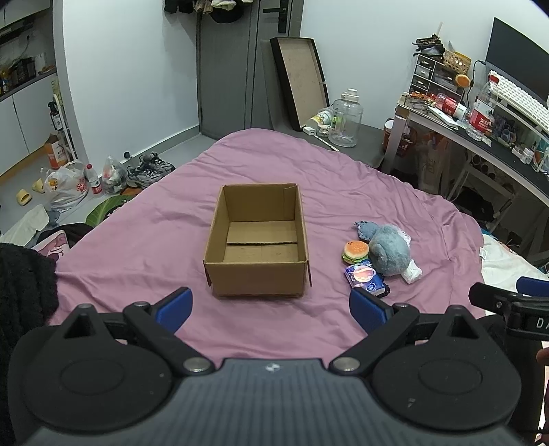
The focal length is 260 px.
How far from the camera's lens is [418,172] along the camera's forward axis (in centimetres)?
97.0

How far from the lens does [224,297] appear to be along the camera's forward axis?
41.8cm

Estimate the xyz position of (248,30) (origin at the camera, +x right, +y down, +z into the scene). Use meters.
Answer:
(-0.134, -1.133, 1.129)

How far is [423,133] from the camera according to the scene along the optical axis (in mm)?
906

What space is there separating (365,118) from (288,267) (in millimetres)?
1070

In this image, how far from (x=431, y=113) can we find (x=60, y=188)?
1.73 metres

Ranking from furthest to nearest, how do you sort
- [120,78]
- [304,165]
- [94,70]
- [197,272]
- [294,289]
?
[120,78]
[94,70]
[304,165]
[197,272]
[294,289]

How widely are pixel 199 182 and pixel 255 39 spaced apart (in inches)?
42.44

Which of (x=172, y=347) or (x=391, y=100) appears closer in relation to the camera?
(x=172, y=347)

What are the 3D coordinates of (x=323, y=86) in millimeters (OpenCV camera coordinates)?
(255, -708, 1112)

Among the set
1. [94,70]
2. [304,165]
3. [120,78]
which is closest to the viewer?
[304,165]

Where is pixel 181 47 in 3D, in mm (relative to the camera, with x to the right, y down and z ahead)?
(-587, -1181, 1278)

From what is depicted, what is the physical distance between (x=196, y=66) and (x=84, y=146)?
0.93 m

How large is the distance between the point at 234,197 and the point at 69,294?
1.323 ft

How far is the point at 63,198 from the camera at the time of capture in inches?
43.40

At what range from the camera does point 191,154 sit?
1.61 meters

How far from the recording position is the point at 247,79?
1.35m

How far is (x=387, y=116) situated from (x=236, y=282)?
1091 mm

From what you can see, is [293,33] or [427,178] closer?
[427,178]

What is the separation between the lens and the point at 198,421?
40 mm

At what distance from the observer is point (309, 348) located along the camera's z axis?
0.36 meters

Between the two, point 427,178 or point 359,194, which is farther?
point 427,178

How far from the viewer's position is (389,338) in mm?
70
